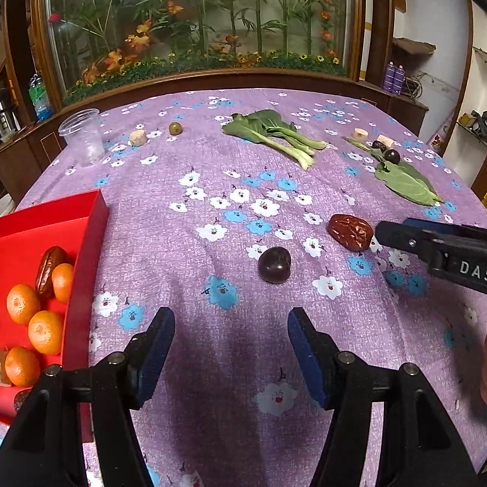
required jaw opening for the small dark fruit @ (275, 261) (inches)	1
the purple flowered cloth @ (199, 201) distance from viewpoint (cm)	24
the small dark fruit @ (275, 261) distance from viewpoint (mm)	169
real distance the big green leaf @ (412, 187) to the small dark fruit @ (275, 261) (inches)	10
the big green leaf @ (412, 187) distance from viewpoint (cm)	25
